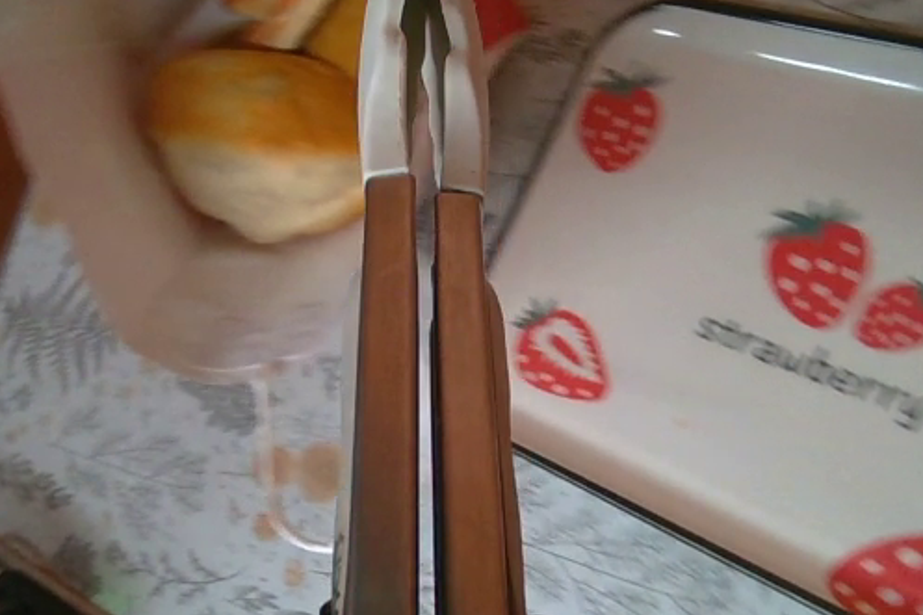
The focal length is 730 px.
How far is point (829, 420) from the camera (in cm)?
34.6
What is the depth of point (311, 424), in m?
0.474
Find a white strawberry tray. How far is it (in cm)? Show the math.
Pixel: (749, 266)
Opposite edges: (747, 10), (747, 562)
Apparent size = 562 - 10 = 552 px
Actual size ~ 29.0 cm
Distance from the camera = focal length * actual size / apparent size = 730 * 29.0 / 552 = 38.4 cm
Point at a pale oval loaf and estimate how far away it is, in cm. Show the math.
Pixel: (253, 129)
Opposite edges: (247, 50), (261, 243)
Apparent size = sqrt((261 - 247)**2 + (243 - 50)**2) = 194 px
Actual size ~ 9.4 cm
Distance from the camera = focal length * actual size / apparent size = 730 * 9.4 / 194 = 35.4 cm
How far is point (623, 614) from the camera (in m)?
0.376
